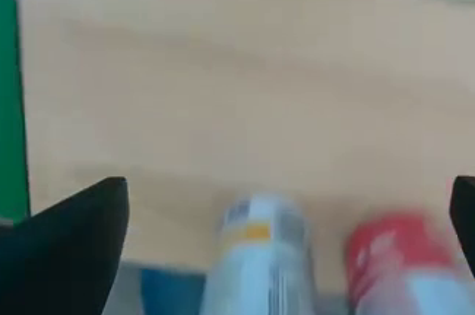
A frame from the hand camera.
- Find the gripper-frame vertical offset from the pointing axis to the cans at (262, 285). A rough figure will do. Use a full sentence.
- In the gripper's frame, the vertical correction needed to align with the cans at (262, 285) is 9 centimeters down.
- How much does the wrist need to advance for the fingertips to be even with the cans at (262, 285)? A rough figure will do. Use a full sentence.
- The approach-axis offset between the TCP and the cans at (262, 285) is 8 centimeters.
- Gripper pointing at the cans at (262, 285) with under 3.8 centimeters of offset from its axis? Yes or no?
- no
